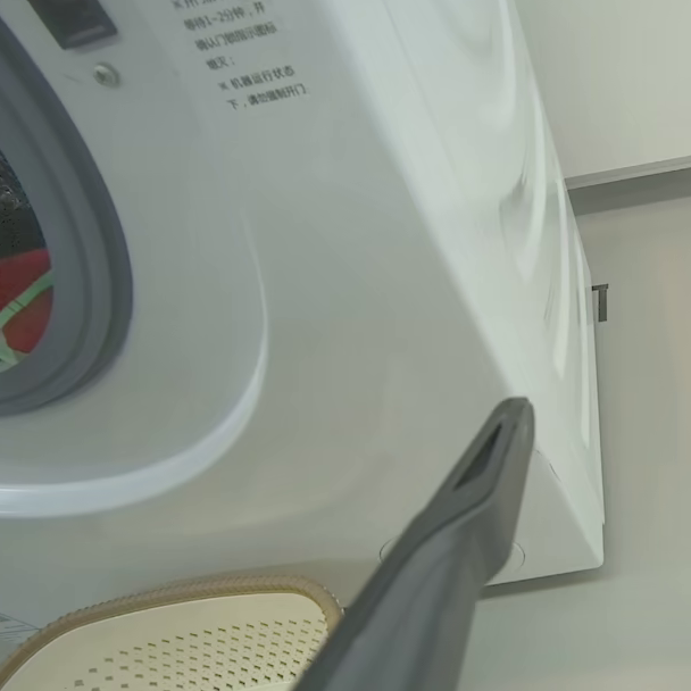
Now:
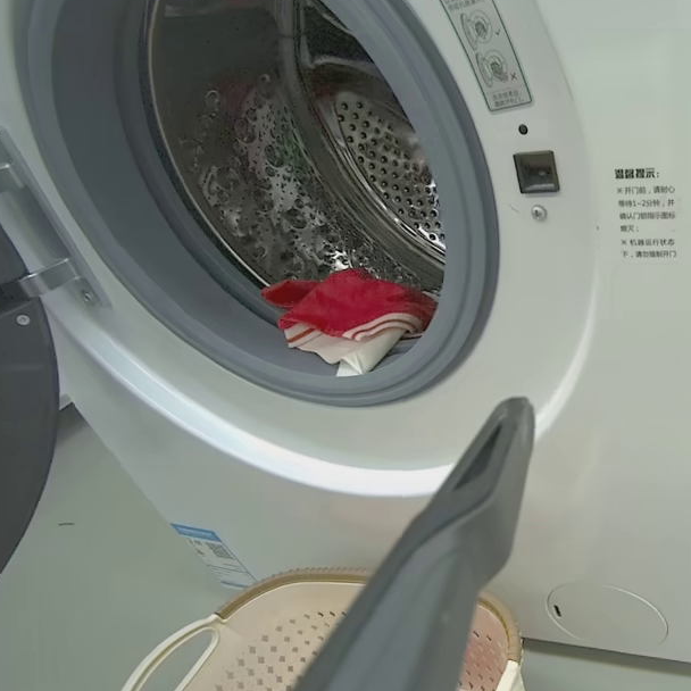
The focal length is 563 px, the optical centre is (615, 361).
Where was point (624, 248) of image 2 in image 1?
[228, 95]
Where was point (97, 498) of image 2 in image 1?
out of view
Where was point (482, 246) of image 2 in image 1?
[55, 146]
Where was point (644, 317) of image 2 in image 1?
[310, 195]
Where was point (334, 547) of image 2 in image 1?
[110, 576]
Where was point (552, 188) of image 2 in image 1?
[105, 30]
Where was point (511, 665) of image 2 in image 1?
hidden
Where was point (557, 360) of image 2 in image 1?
[244, 285]
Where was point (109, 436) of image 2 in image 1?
out of view
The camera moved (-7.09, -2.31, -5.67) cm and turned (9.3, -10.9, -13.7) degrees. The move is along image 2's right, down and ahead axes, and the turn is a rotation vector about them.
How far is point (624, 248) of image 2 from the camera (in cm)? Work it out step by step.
Same point in image 1: (228, 95)
Lens distortion: too large to triangulate
Depth by eye ≈ 26.4 cm
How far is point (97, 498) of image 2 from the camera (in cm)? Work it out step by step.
Same point in image 1: out of view, so can't triangulate
Depth by eye ≈ 78.3 cm
